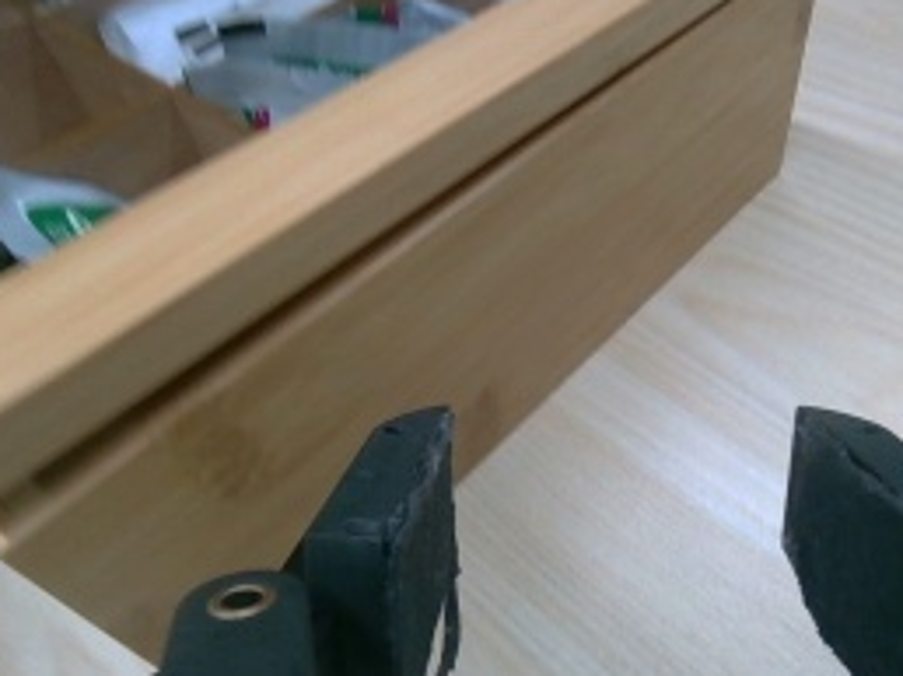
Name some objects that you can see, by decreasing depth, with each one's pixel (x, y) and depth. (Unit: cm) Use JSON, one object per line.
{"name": "clear plastic packet", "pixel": [264, 92], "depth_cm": 16.9}
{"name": "clear plastic packet", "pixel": [334, 47], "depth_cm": 16.8}

